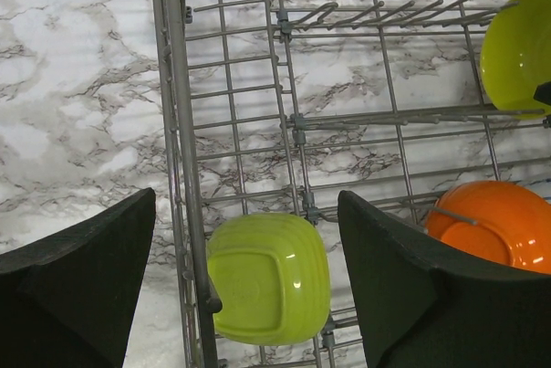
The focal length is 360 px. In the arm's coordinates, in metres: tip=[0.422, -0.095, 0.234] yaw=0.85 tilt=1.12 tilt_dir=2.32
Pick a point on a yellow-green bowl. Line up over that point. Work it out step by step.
Yellow-green bowl: pixel (515, 57)
Going straight down, the gripper lands at: (212, 221)
Offset right in the picture ≈ 0.287 m
Offset up in the picture ≈ 0.156 m
Picture right, in the arm's axes = (cos(yaw), sin(yaw)) = (cos(0.85), sin(0.85)) = (0.660, 0.751)
Picture up, in the arm's axes = (-sin(yaw), cos(yaw)) = (-0.751, 0.660)
Move = offset right × picture right + offset up × picture up = 0.287 × (0.660, 0.751) + 0.156 × (-0.751, 0.660) = (0.072, 0.318) m
Goal = tip + move = (0.422, -0.095) + (0.072, 0.318) = (0.494, 0.223) m
Distance to move = √(0.072² + 0.318²) = 0.326 m
Lined up before moving (within 0.02 m)? 0.326 ≥ 0.02, so no
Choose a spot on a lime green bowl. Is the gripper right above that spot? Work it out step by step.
Lime green bowl: pixel (268, 263)
Going straight down, the gripper lands at: (212, 221)
Offset right in the picture ≈ 0.032 m
Offset up in the picture ≈ -0.033 m
Picture right, in the arm's axes = (cos(yaw), sin(yaw)) = (cos(0.85), sin(0.85)) = (0.660, 0.751)
Picture up, in the arm's axes = (-sin(yaw), cos(yaw)) = (-0.751, 0.660)
Move = offset right × picture right + offset up × picture up = 0.032 × (0.660, 0.751) + (-0.033) × (-0.751, 0.660) = (0.046, 0.002) m
Goal = tip + move = (0.422, -0.095) + (0.046, 0.002) = (0.468, -0.093) m
Distance to move = √(0.046² + 0.002²) = 0.046 m
Lined up (within 0.02 m)? 0.046 ≥ 0.02, so no
